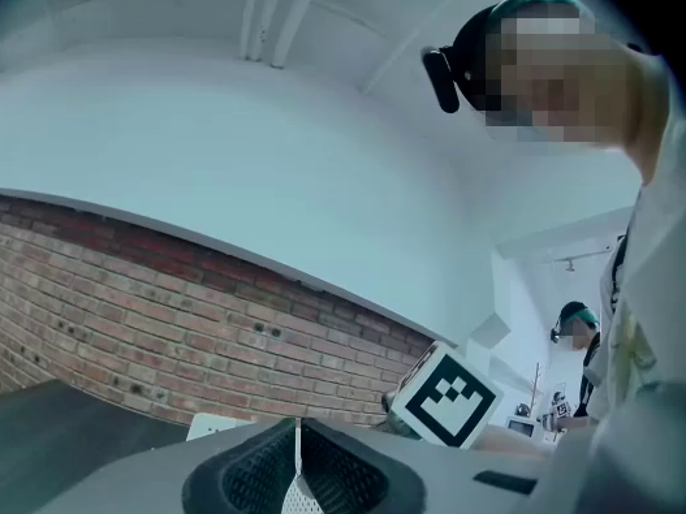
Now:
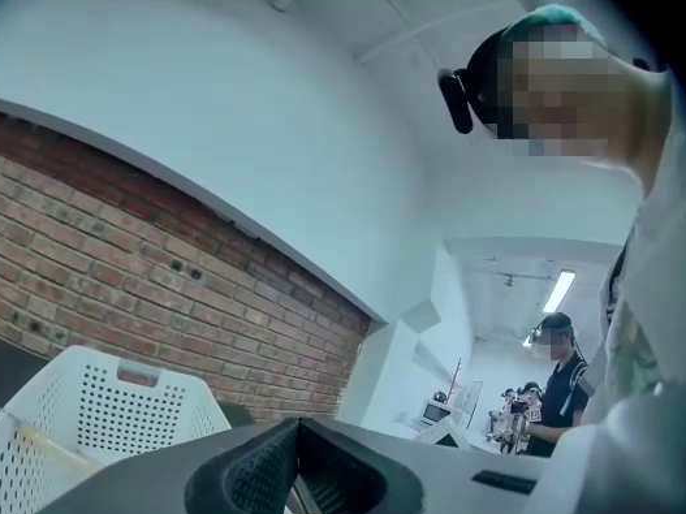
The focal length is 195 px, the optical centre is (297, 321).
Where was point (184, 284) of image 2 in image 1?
[266, 342]
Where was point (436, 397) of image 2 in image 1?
[518, 411]
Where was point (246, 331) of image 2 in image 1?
[324, 375]
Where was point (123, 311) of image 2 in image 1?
[217, 371]
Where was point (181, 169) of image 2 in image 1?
[251, 247]
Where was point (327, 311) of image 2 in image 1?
[396, 345]
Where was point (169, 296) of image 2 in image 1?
[256, 354]
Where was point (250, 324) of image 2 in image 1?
[327, 369]
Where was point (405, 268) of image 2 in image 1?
[464, 285]
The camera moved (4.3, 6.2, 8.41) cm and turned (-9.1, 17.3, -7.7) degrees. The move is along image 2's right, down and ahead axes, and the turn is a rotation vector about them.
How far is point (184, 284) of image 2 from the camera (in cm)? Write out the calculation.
In image 1: (266, 342)
Lens distortion: too large to triangulate
Depth ≈ 61.2 cm
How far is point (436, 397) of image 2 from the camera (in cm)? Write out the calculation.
In image 1: (518, 411)
Lens distortion: too large to triangulate
Depth ≈ 259.8 cm
